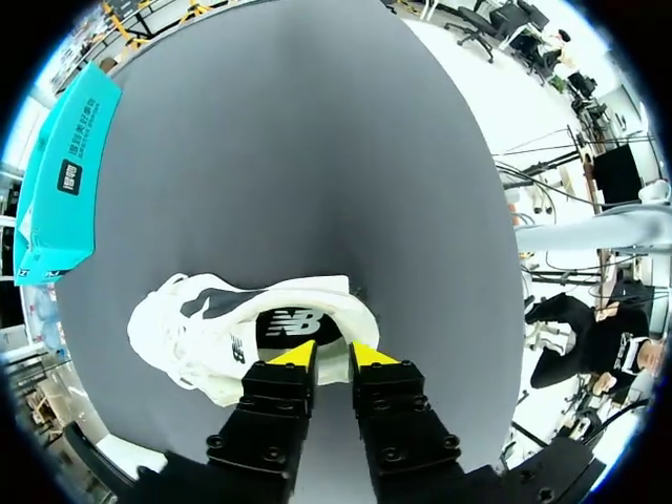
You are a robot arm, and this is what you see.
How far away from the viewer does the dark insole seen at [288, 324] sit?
0.201 metres

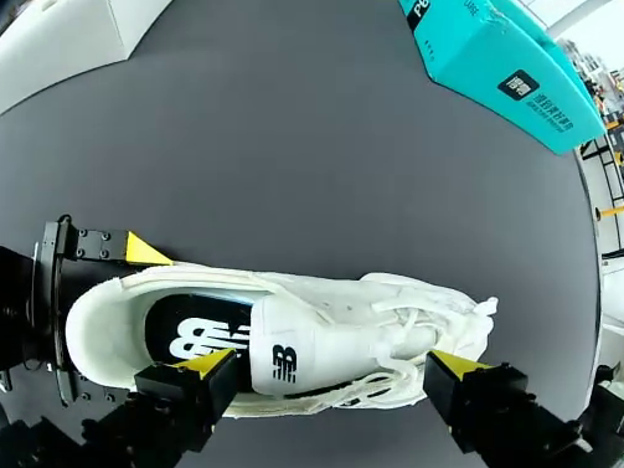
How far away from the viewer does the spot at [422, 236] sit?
0.240 metres

